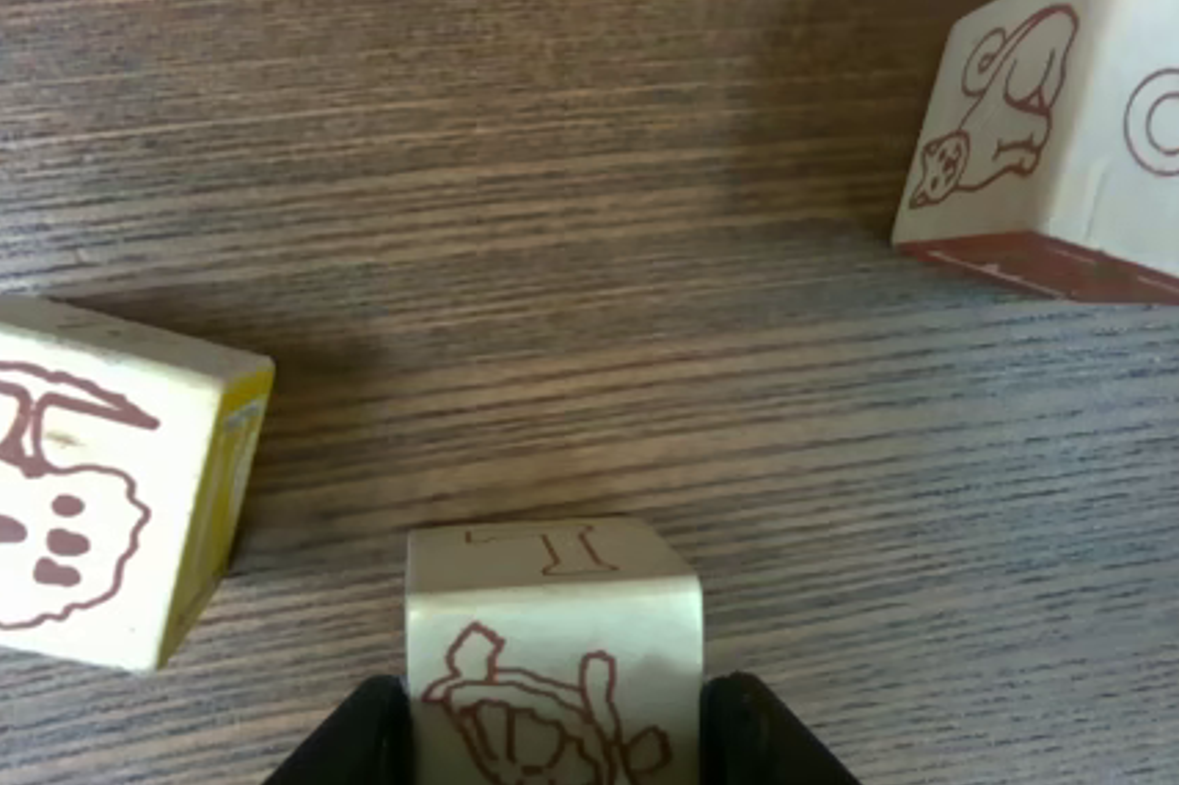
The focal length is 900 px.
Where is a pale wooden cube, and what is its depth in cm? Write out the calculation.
Position in the image: (555, 621)
Endpoints: (412, 697), (701, 683)
Size in pixels = √((701 - 412)² + (697 - 683)²) = 289 px
Actual size ≈ 2.9 cm
Distance = focal length × actual size / size in pixels = 900 × 2.9 / 289 = 9.0 cm
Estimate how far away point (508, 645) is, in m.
0.089
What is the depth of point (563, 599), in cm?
9.0
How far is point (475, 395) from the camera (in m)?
0.117
